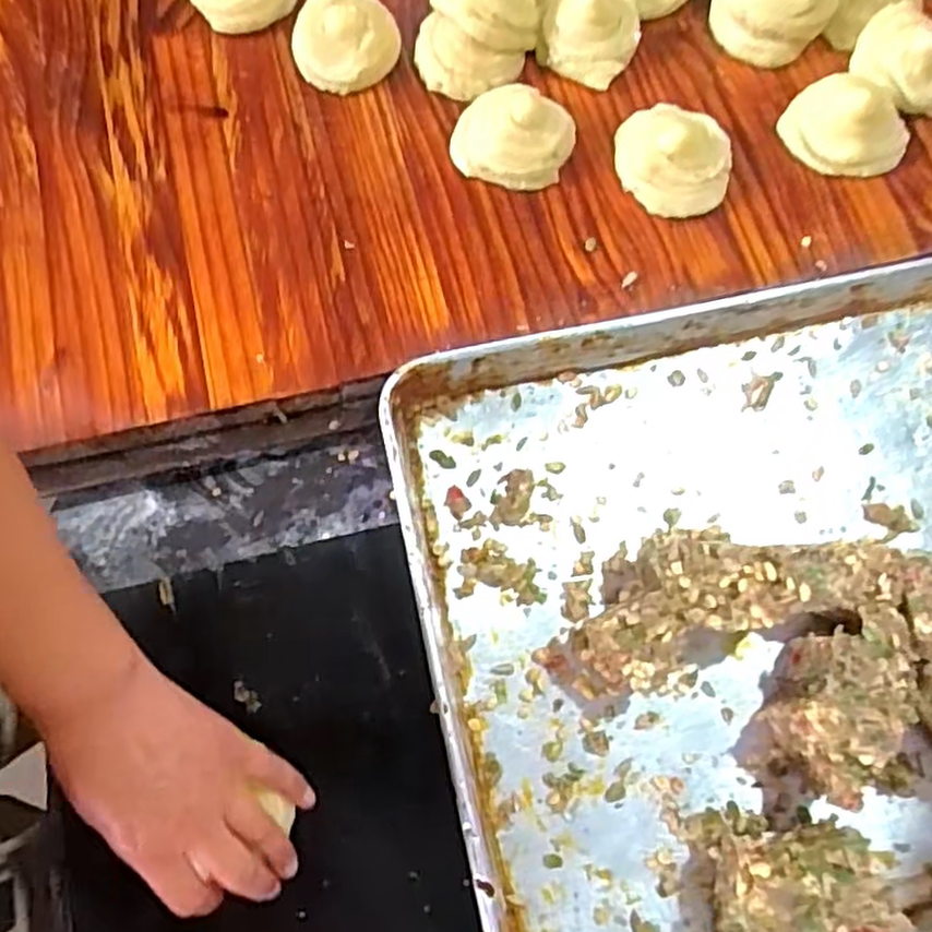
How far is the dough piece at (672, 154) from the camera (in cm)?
56.4
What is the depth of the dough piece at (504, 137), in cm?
56.6
